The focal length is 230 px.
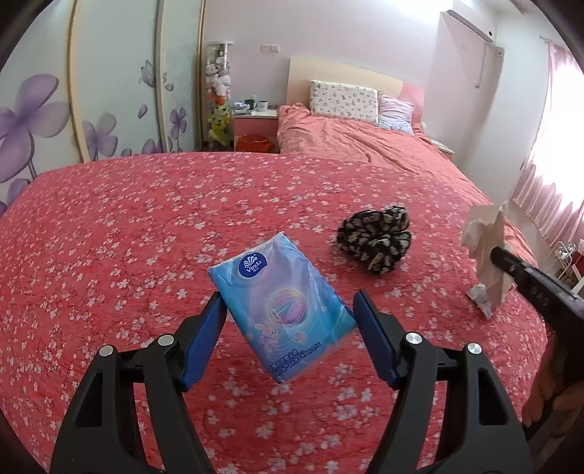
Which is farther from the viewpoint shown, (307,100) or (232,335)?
(307,100)

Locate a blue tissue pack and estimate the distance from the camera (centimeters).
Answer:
[281,310], 10.3 centimeters

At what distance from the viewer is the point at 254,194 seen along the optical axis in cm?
29.3

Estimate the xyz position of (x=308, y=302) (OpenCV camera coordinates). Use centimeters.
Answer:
(0.9, 3.2, 10.6)

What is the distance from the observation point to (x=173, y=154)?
382mm

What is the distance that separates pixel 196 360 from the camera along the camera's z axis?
0.069 metres

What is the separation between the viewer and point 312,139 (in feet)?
4.169

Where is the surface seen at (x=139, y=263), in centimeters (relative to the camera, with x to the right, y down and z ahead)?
(-15.2, 2.6, 18.7)

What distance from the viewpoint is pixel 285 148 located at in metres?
1.281

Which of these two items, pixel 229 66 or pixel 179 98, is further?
pixel 229 66

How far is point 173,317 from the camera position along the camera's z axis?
155 millimetres

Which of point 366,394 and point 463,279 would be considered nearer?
point 366,394

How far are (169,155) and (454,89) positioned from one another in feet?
10.192

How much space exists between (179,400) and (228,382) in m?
0.099

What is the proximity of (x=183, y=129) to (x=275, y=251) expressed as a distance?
2.038m

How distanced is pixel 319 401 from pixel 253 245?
0.156m

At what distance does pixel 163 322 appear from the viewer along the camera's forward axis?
0.494 ft

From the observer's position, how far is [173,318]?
0.155m

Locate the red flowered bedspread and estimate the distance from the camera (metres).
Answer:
(110, 237), 0.206 metres
